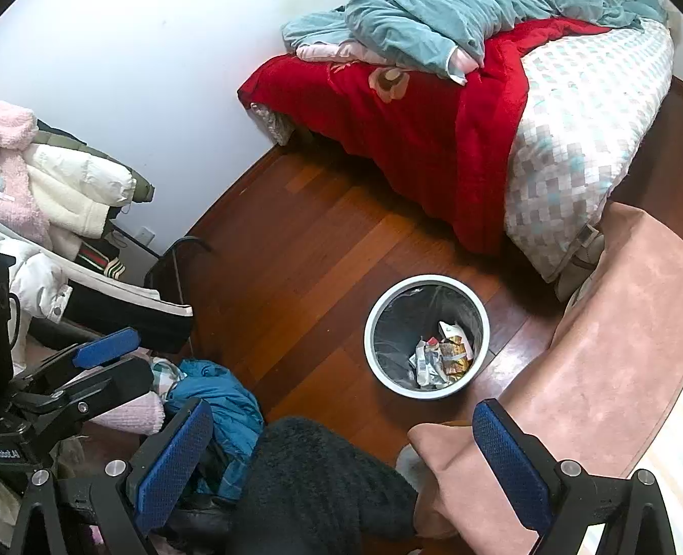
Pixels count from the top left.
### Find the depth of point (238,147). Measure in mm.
1551

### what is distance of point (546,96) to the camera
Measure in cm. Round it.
46

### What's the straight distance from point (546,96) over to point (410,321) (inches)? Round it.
24

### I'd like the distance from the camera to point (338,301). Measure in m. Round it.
1.04

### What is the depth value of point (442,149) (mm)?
662

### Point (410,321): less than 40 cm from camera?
no

